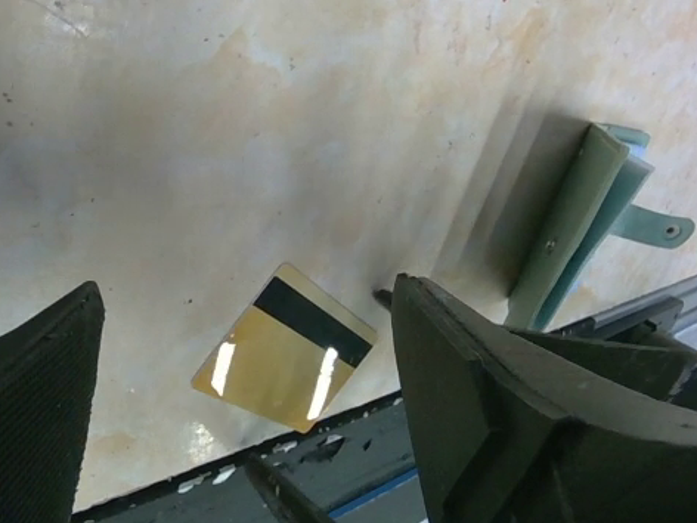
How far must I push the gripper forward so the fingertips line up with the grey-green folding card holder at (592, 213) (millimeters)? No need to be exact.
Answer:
About 116 millimeters.
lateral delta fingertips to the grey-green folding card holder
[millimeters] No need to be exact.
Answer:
My estimate is 163 millimeters to the right.
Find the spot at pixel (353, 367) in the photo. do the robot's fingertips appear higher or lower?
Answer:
In the photo, the robot's fingertips appear higher than the spot at pixel (353, 367).
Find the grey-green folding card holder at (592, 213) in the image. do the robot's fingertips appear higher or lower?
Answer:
The robot's fingertips are lower in the image.
